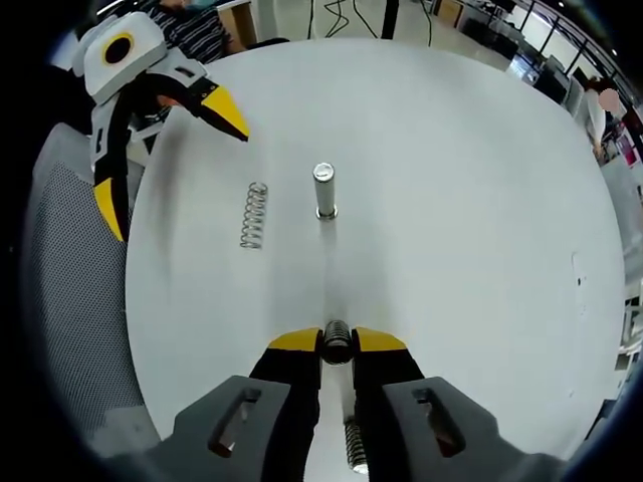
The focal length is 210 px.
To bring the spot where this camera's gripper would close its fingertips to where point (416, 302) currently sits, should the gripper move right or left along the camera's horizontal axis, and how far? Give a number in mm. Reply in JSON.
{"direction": "right", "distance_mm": 60}

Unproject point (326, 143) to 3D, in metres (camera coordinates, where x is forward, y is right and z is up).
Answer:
(0.184, -0.003, 0.087)

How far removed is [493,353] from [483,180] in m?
0.171

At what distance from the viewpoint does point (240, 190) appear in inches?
6.76

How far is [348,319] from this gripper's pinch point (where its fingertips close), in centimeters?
1.8

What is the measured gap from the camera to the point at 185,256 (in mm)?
156

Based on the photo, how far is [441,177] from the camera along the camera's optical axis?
17.3 cm

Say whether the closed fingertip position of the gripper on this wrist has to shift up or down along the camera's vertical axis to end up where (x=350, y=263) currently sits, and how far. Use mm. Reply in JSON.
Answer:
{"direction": "up", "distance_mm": 43}

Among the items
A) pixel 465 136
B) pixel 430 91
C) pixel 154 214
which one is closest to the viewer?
pixel 154 214

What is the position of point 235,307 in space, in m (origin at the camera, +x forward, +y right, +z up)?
(0.144, -0.071, -0.053)

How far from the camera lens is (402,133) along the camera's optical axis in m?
0.188

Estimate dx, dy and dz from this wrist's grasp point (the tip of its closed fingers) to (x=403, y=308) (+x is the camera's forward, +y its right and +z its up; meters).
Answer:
(0.016, 0.049, 0.010)

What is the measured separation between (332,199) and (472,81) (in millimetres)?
367

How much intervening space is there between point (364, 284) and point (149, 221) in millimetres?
225

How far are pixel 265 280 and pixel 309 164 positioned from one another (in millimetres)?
104

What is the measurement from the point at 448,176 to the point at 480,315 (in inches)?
5.11

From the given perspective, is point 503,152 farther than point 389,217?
Yes

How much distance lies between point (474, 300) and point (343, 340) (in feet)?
0.386

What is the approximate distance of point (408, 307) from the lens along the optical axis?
142 millimetres

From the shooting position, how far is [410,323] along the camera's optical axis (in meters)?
0.138

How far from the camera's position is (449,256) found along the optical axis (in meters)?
0.152

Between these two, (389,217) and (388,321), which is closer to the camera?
(388,321)

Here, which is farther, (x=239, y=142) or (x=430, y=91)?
(x=430, y=91)

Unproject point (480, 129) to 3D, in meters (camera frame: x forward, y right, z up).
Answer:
(0.196, 0.194, 0.139)

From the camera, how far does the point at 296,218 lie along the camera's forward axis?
163 millimetres

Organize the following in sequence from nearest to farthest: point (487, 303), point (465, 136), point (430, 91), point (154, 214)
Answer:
point (487, 303) → point (154, 214) → point (465, 136) → point (430, 91)

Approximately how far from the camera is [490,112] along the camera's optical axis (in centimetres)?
20.9
